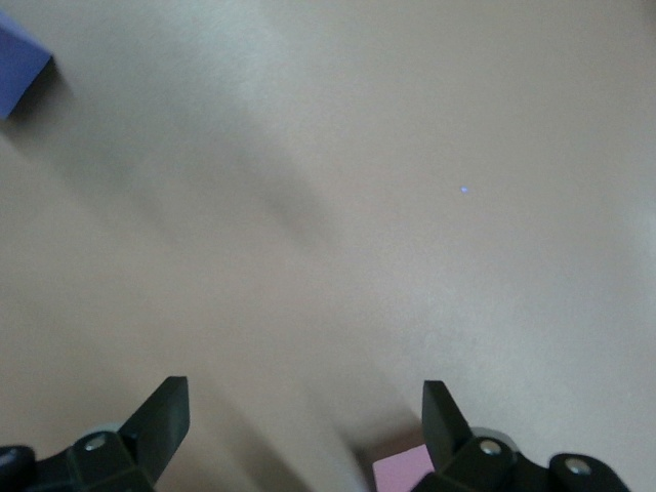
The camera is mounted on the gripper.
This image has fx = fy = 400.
Report the distance the purple cube at pixel (24, 56) lies ahead of the fingertips along the gripper's heading. Use inches.
=> approx. 4.8 inches
The purple cube at pixel (24, 56), relative to the gripper: left side or right side?
=> left
Which vertical way does the arm shift, in its camera's picture, to aim straight at the purple cube at pixel (24, 56)?
=> up
